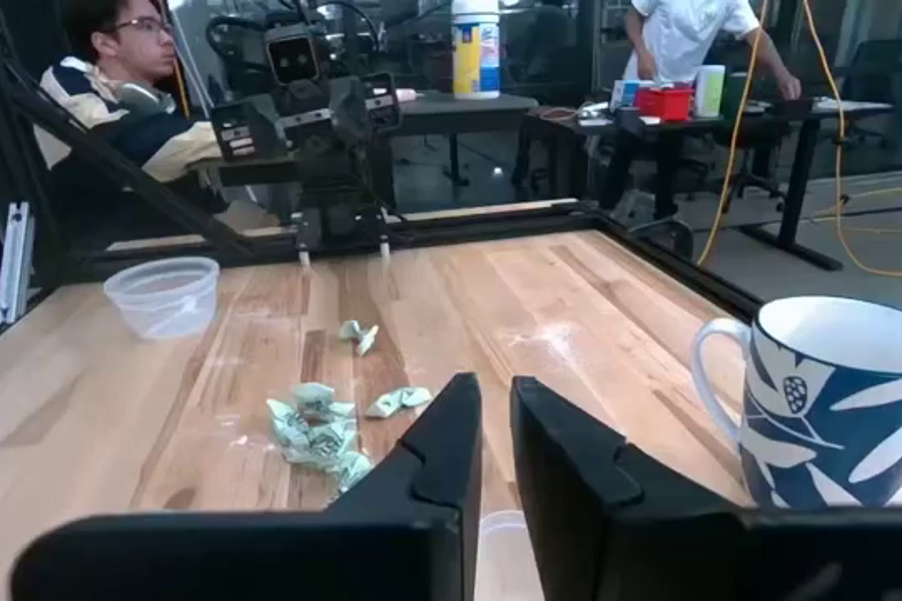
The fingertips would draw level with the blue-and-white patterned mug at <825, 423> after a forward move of 11.8 centimeters.
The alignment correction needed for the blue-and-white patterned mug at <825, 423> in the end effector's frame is 16.4 centimeters to the right and 8.4 centimeters down.
